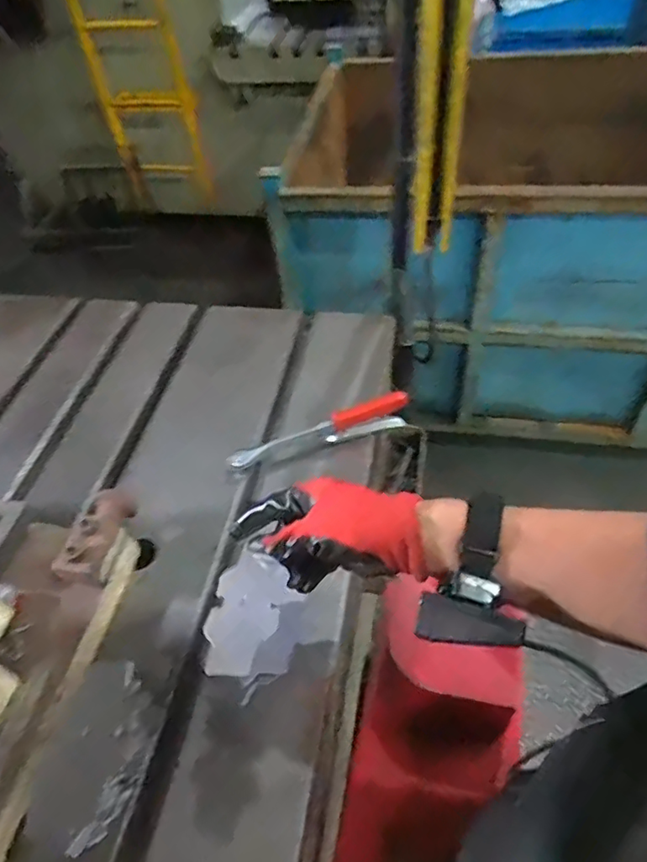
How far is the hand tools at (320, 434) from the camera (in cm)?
63.9
